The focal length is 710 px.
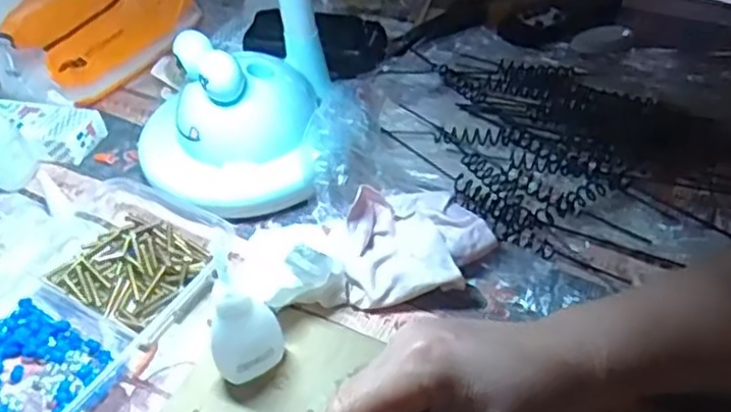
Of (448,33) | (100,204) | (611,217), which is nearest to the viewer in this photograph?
(611,217)

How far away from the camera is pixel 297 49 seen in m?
0.483

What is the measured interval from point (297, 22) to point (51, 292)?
0.226 metres

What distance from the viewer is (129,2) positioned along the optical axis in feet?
2.029

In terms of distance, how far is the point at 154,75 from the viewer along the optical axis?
22.57 inches

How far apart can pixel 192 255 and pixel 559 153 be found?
25.0 centimetres

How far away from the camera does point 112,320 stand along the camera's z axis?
0.405 m

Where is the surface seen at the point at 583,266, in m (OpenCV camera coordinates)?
(0.127, 0.035, 0.406)

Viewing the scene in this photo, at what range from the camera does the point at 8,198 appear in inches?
19.88

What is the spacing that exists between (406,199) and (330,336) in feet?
0.316

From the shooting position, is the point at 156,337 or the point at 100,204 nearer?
the point at 156,337

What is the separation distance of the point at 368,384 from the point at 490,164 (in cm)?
23.3

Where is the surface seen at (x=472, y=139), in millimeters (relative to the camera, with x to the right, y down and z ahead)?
(75, -46, 488)

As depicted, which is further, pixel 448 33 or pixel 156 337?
pixel 448 33

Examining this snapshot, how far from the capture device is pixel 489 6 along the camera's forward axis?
0.597 metres

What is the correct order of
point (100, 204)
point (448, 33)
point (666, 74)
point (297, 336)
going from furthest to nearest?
point (448, 33)
point (666, 74)
point (100, 204)
point (297, 336)

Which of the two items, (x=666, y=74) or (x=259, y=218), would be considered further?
(x=666, y=74)

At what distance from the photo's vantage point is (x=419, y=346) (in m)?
0.280

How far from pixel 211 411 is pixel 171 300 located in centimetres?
7.9

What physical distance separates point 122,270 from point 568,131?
1.015 feet

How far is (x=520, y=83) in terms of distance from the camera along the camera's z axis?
53.0cm

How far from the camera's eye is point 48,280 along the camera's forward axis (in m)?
0.428

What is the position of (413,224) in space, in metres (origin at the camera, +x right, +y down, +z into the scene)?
(0.028, 0.011, 0.415)
